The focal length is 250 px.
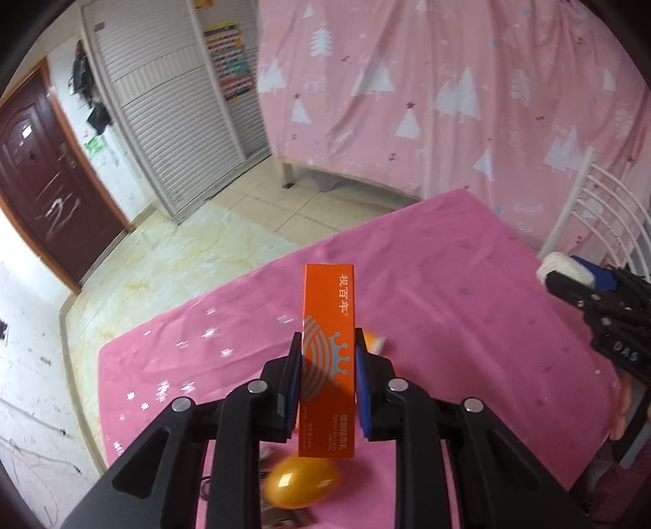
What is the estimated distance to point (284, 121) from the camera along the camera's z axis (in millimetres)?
1219

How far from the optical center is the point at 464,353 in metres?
0.189

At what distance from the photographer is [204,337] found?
0.232 metres

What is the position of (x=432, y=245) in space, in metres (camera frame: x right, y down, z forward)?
(0.117, -0.034, 0.261)

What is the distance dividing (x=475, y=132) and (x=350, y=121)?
0.579 meters

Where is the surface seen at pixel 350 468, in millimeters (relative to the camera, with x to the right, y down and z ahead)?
(17, 146, 149)

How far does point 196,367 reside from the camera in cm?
21.3

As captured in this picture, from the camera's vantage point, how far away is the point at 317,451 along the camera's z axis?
86 mm

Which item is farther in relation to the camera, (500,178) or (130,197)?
(130,197)

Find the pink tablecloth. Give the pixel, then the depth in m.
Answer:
(468, 285), 0.227 m

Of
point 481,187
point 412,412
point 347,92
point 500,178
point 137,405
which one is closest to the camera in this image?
point 412,412

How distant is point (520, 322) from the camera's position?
0.633ft

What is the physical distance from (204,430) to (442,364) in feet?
0.618

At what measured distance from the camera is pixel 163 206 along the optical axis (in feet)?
4.961

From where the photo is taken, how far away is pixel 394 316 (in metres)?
0.221

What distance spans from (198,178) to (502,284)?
197.3 centimetres

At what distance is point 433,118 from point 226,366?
108.7 centimetres
